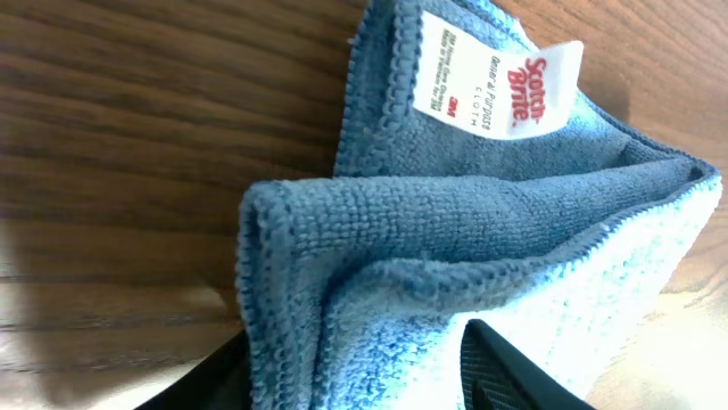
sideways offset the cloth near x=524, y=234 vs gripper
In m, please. Right 0.043 m
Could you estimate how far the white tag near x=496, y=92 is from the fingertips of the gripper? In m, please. Roughly 0.081 m
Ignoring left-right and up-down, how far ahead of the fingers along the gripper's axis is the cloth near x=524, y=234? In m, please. Roughly 0.013 m
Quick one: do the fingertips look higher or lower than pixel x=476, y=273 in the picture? Lower
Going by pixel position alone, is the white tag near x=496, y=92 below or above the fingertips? Above
